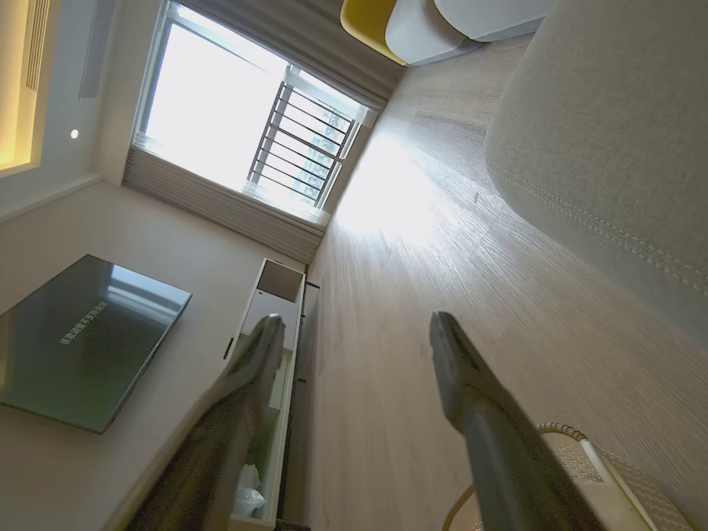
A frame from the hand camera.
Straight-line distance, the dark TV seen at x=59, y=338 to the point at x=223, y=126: 7.5 feet.
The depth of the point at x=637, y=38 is 0.8 feet.
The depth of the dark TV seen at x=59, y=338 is 5.6 feet.
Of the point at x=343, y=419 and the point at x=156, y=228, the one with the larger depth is the point at x=156, y=228.
